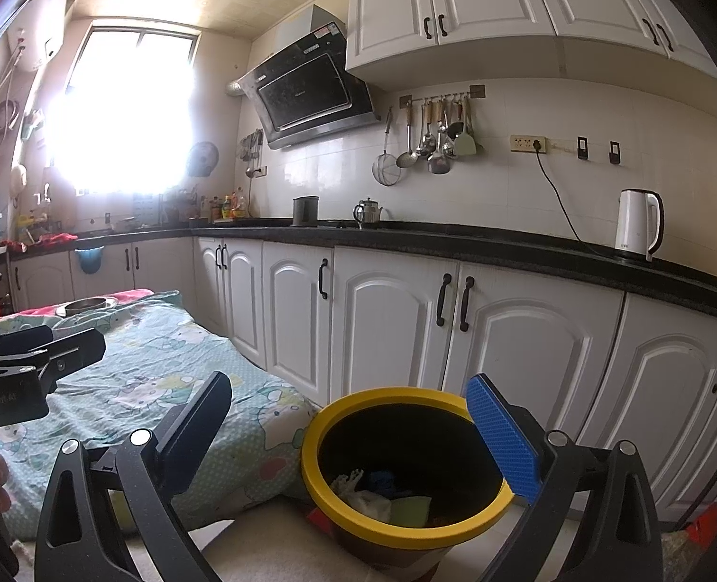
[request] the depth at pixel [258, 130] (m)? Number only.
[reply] 1.984
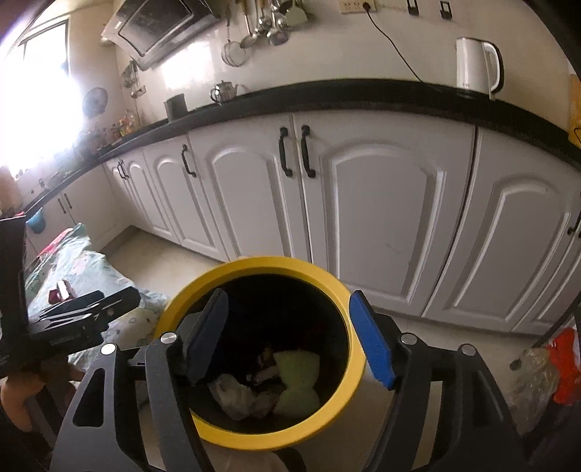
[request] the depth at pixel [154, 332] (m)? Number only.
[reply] 0.241
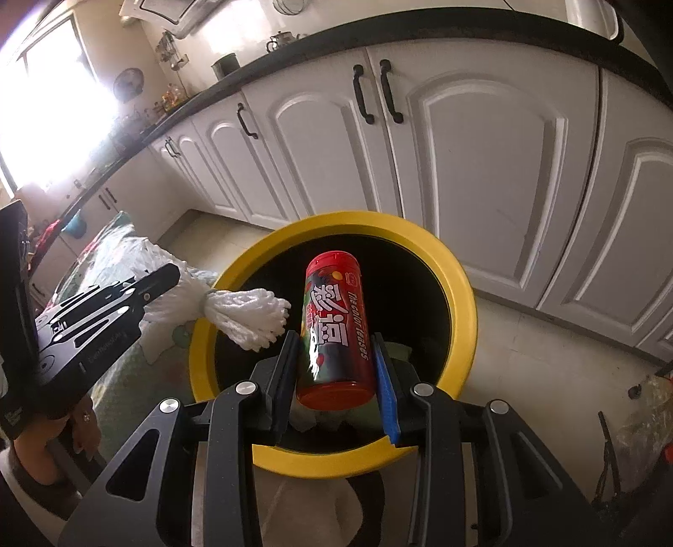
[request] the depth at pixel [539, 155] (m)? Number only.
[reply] 0.288
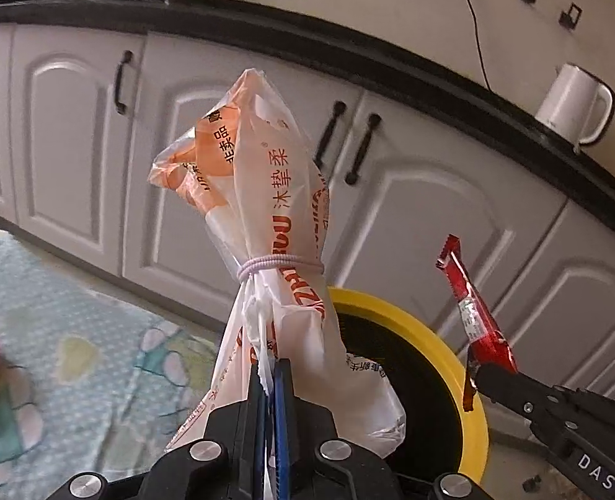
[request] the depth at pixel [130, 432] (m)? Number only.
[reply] 0.178
